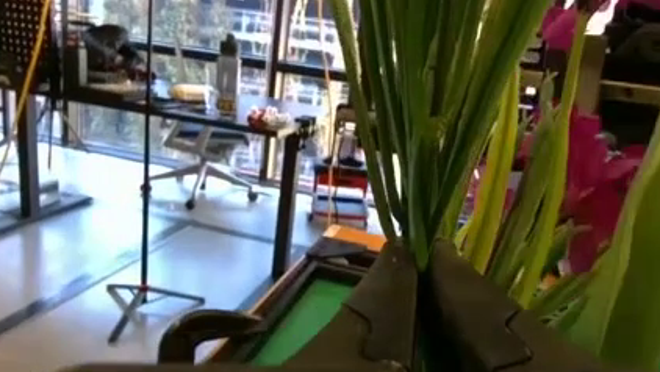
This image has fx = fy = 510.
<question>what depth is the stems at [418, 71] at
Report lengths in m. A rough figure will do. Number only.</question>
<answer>0.1</answer>
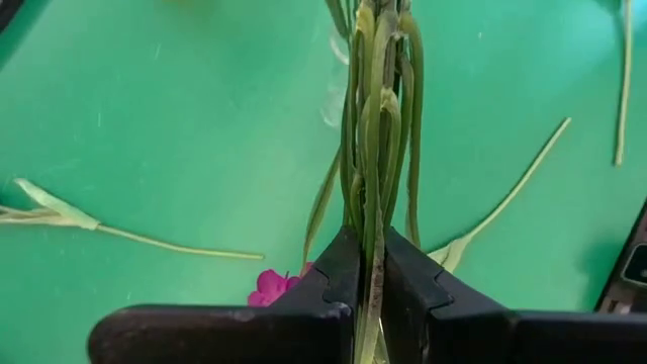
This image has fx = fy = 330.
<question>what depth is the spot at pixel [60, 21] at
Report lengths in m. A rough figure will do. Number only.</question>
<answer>0.4</answer>
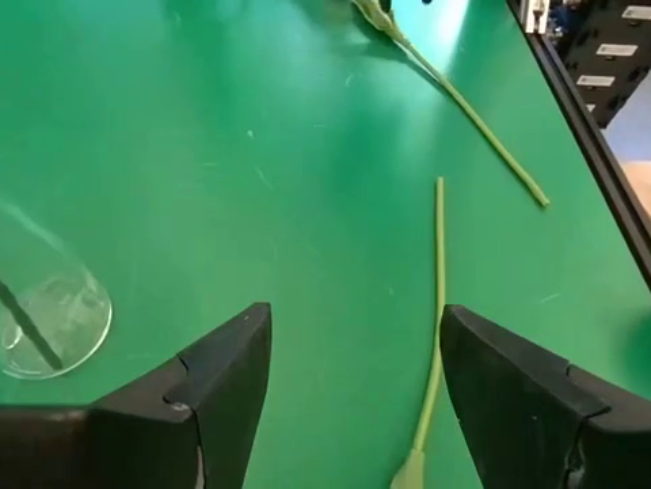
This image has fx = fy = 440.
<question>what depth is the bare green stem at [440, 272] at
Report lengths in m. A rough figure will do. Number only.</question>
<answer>0.3</answer>
